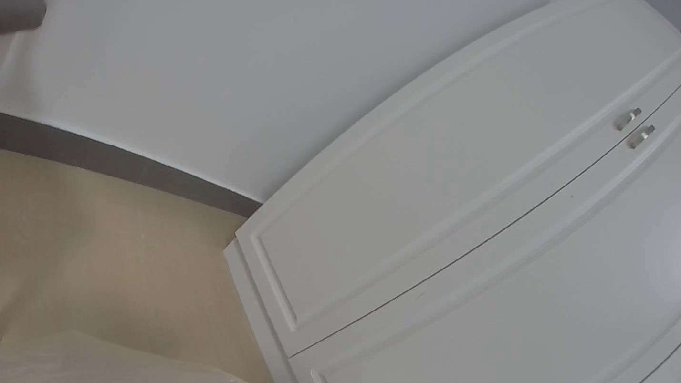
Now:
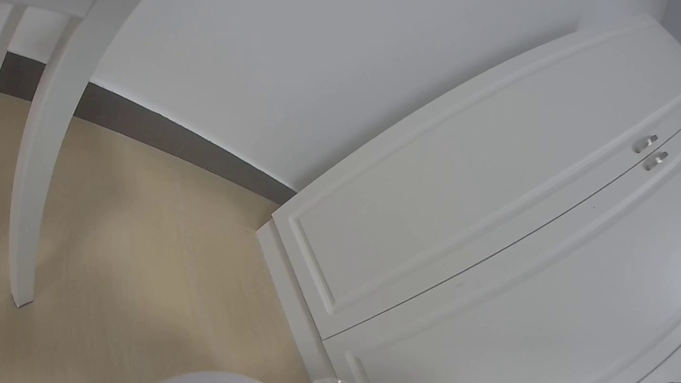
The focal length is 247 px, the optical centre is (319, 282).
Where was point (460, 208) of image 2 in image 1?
[418, 209]
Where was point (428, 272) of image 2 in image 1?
[388, 281]
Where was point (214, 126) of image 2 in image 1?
[169, 150]
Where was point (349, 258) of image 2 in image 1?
[308, 272]
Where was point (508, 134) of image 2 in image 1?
[468, 122]
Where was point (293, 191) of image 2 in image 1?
[259, 205]
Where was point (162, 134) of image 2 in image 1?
[121, 164]
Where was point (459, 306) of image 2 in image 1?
[424, 316]
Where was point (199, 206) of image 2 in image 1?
[161, 231]
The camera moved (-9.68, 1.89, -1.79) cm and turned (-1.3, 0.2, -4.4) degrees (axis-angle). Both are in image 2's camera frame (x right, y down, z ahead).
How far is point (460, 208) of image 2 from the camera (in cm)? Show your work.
Match in image 1: (418, 209)
Lens distortion: too large to triangulate
Depth ≈ 47.4 cm
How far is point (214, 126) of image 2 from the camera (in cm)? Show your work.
Match in image 1: (169, 150)
Lens distortion: too large to triangulate
Depth ≈ 57.1 cm
